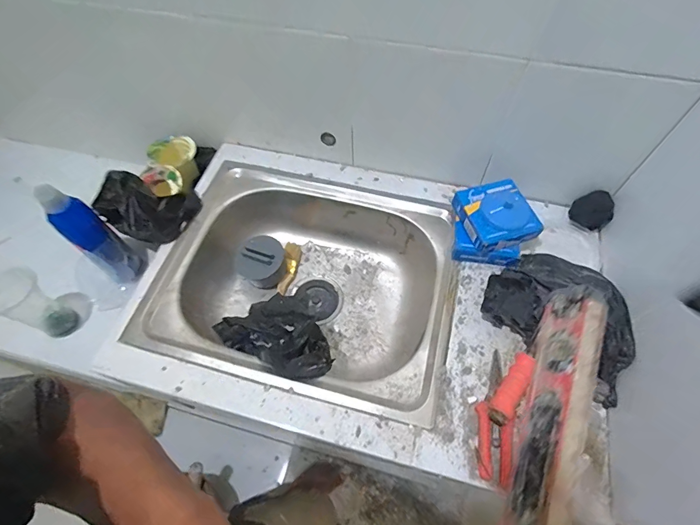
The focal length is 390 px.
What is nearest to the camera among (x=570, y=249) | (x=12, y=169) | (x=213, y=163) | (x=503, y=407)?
(x=503, y=407)

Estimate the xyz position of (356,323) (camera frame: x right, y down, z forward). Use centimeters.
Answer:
(1.3, 12.1, 76.3)

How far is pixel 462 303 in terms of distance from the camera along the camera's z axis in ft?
2.088

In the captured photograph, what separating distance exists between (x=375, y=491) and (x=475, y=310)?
2.948 feet

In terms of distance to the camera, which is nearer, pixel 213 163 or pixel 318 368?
pixel 318 368

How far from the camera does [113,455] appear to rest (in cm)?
25.6

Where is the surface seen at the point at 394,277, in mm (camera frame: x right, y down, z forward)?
(92, 30, 804)

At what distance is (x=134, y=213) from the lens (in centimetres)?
69.5

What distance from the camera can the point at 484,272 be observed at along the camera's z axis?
0.664 m

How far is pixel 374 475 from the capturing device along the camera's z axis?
4.103 feet

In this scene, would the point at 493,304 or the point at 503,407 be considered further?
the point at 493,304

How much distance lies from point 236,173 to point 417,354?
493 mm

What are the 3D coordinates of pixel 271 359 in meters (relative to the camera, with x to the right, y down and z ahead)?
(-0.121, 0.149, 0.595)

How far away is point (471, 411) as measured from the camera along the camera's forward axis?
553mm

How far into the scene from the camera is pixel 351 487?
48.97 inches

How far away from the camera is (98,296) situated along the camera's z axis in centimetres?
84.7

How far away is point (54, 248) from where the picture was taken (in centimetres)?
89.6

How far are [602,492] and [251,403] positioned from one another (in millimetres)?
483

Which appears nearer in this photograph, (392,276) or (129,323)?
(129,323)

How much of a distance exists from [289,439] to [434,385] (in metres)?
0.897

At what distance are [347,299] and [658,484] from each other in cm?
52.8

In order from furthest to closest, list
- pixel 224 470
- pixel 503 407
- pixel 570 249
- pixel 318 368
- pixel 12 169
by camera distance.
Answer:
pixel 224 470, pixel 12 169, pixel 570 249, pixel 318 368, pixel 503 407

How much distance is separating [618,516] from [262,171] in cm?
78.3
